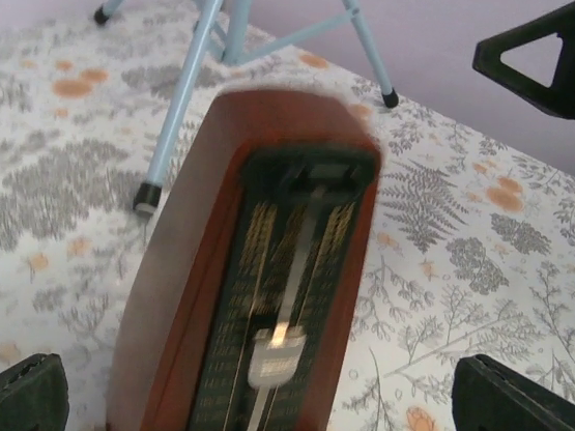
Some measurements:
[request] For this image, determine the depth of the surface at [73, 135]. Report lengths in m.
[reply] 0.401m
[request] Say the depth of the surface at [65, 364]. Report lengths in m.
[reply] 0.243m
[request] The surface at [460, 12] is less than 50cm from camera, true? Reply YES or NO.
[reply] NO
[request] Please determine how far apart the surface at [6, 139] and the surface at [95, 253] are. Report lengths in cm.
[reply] 15.9cm
